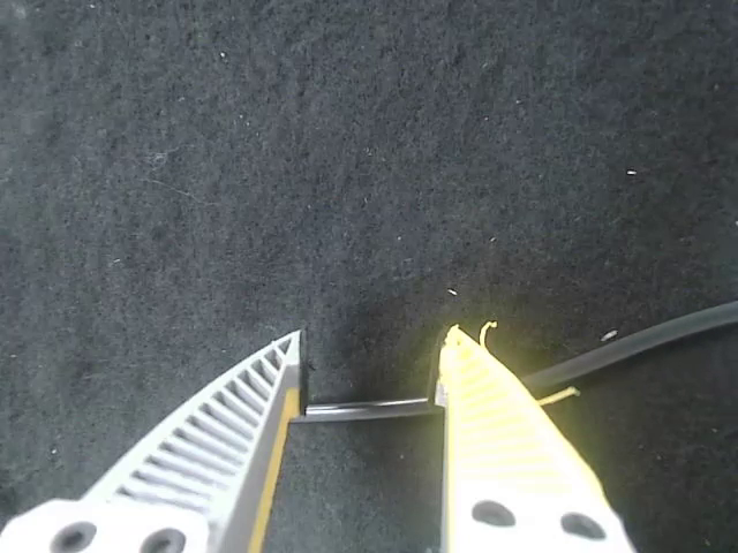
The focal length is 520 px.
From the lens, the surface at x=736, y=322 is about 124 mm away.
From the lens, the surface at x=725, y=163 is about 128 mm away.
From the lens, the surface at x=339, y=310 is about 140 mm away.
From the lens, the surface at x=170, y=505 is about 76 mm away.
From the lens, the surface at x=47, y=227 is about 158 mm away.
